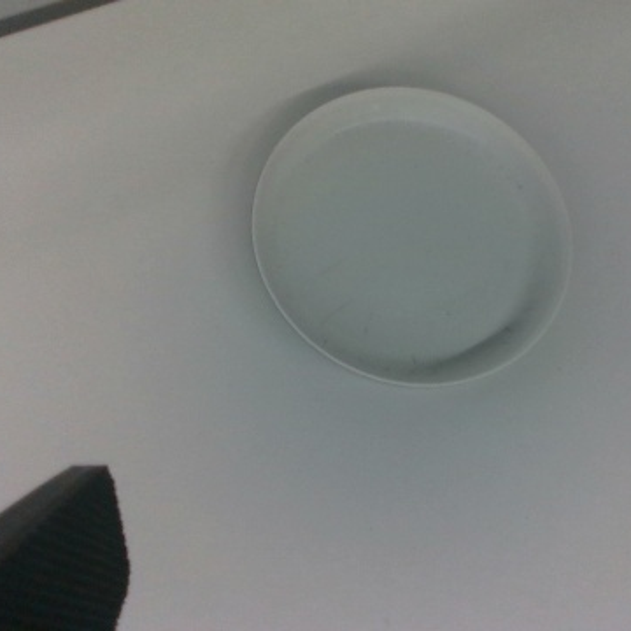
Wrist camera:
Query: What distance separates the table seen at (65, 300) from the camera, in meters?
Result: 0.424 m
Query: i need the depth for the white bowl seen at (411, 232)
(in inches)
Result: 18.8 in
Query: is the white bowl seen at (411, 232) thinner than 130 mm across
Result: no
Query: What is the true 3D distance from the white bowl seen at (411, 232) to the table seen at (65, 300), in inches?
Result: 7.7 in
